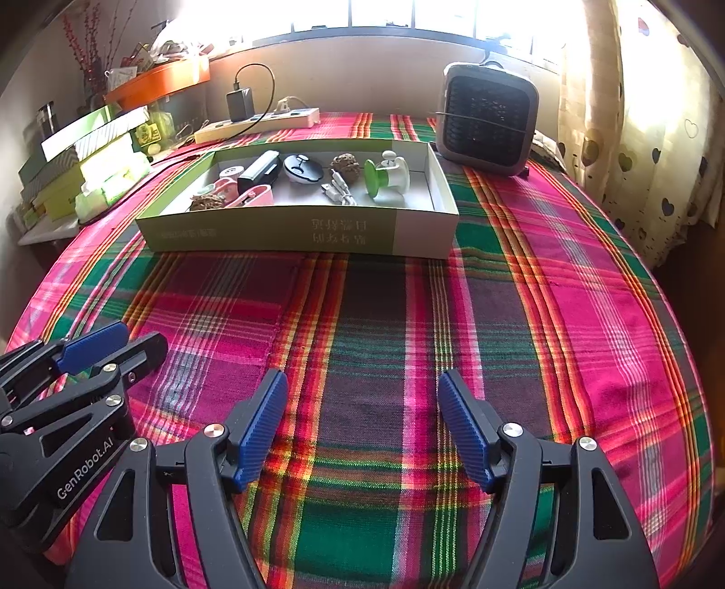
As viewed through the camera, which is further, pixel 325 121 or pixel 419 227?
pixel 325 121

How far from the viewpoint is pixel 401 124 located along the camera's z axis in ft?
1.399

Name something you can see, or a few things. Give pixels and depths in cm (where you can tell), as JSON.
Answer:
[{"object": "curtain", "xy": [635, 113]}, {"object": "charger", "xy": [241, 105], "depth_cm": 39.1}, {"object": "grey fan heater", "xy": [490, 118], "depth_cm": 23.2}, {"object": "white cable", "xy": [337, 193]}]

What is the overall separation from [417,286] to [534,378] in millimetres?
86

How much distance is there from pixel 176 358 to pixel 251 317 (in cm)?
5.1

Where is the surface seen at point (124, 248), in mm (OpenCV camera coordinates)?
(-237, -56, 201)

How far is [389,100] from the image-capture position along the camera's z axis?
51.2cm

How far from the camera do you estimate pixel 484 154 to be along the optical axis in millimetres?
264

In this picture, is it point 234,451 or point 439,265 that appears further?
point 439,265

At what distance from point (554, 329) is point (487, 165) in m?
0.223

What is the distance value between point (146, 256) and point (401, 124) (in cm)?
45.7

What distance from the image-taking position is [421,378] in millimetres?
125

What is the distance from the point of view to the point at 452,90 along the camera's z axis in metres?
0.229

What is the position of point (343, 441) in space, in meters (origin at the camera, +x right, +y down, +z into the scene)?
(-0.007, 0.057, 0.106)

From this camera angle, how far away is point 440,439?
105 mm

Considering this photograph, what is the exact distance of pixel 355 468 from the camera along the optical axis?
0.321ft

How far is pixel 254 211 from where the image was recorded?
0.511ft

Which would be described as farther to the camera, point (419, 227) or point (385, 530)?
point (419, 227)
